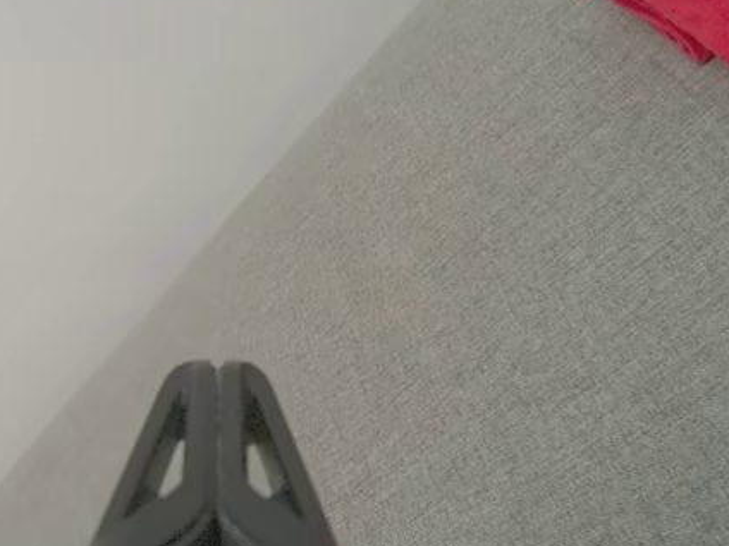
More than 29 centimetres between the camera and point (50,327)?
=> yes
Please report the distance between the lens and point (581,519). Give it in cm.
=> Maybe 22 centimetres.
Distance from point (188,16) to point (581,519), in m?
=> Close to 0.51 metres.
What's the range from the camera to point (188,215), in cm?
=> That's 69 centimetres.
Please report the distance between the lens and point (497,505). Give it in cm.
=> Point (497,505) sits about 24 centimetres away.
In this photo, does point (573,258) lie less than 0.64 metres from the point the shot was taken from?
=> yes
